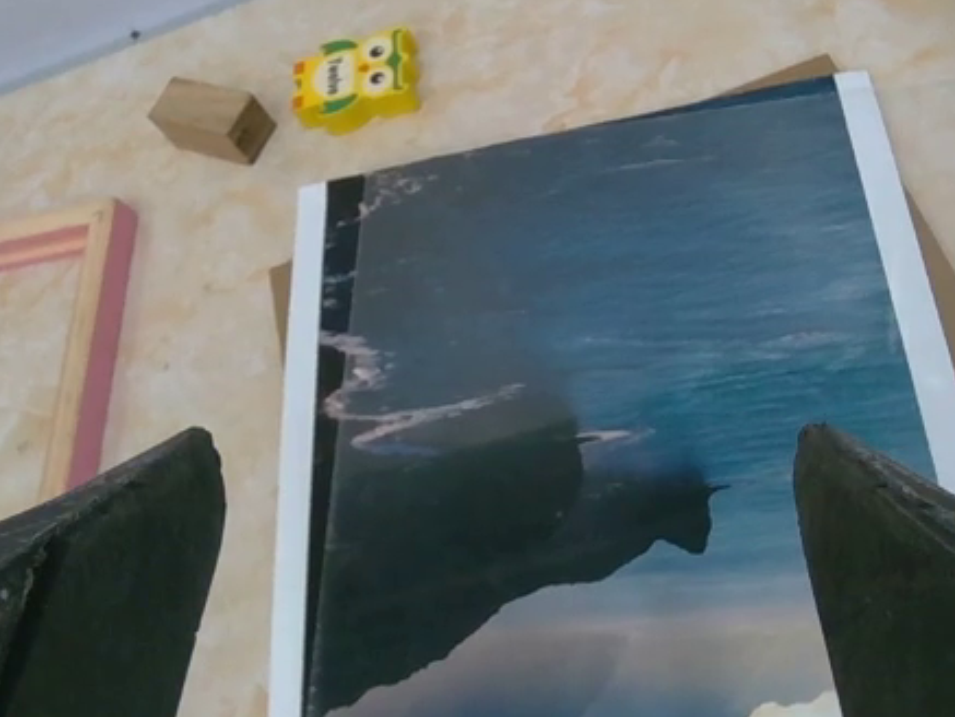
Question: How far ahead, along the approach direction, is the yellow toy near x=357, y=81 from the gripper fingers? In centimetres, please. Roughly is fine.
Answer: 35 centimetres

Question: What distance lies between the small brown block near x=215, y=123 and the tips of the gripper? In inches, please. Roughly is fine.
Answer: 17 inches

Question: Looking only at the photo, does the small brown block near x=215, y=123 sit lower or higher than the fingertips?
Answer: Higher

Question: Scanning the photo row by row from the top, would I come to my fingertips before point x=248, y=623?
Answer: Yes

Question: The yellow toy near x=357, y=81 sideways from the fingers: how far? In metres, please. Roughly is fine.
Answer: Left: 0.09 metres

